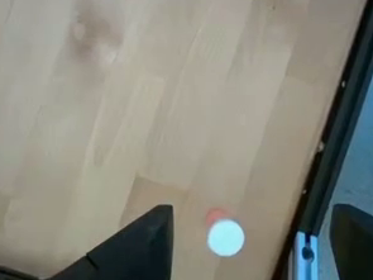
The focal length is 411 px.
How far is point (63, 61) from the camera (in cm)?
34.4
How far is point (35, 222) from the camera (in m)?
0.349
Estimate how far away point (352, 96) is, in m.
0.375
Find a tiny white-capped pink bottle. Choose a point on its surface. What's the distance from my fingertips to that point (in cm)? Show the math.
Where the fingertips would meet: pixel (247, 227), depth ≈ 11.0 cm
Tiny white-capped pink bottle: pixel (225, 237), depth ≈ 30.5 cm
Forward = object depth - fingertip depth = 30.5 - 11.0 = 19.5 cm
Right of the fingertips ≈ 0.2 cm
Down from the fingertips ≈ 4.2 cm
Total distance = sqrt(forward^2 + right^2 + down^2) = sqrt(19.5^2 + 0.2^2 + 4.2^2) = 19.9 cm
